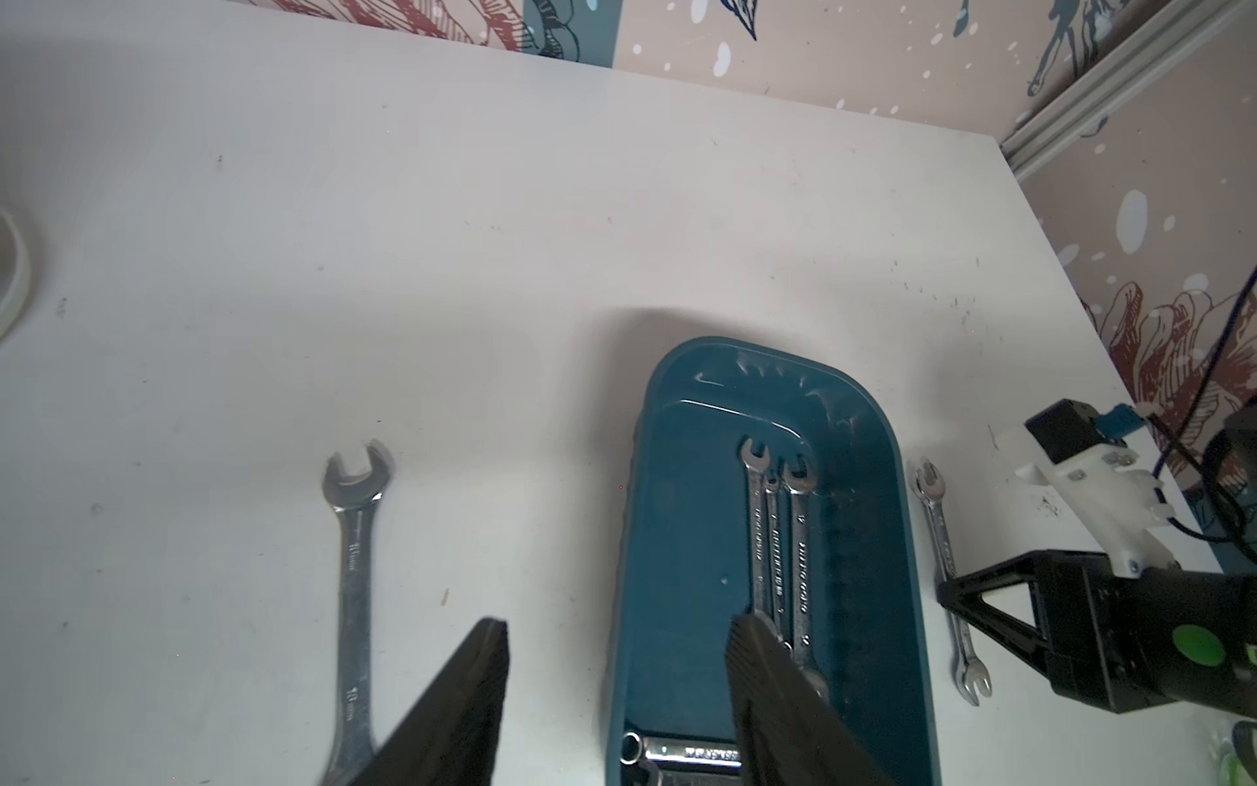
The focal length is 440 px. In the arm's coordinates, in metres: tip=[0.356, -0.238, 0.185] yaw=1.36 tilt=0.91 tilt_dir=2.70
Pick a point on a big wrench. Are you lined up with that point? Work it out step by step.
Big wrench: pixel (354, 578)
Going straight down, the gripper lands at: (537, 608)
Error right in the image ≈ -0.096 m
Error up in the image ≈ 0.014 m
Image right, in the arm's axes = (cos(yaw), sin(yaw)) = (cos(1.36), sin(1.36)) = (0.209, 0.978)
Image up, in the arm's axes = (-sin(yaw), cos(yaw)) = (-0.978, 0.209)
Move = error right × image right + error up × image up = -0.096 × (0.209, 0.978) + 0.014 × (-0.978, 0.209) = (-0.034, -0.091) m
Target = tip + move = (0.356, -0.238) + (-0.034, -0.091) = (0.322, -0.329) m
Length of the move = √((-0.034)² + (-0.091)²) = 0.097 m
Lined up (within 0.02 m)? 0.097 ≥ 0.02, so no
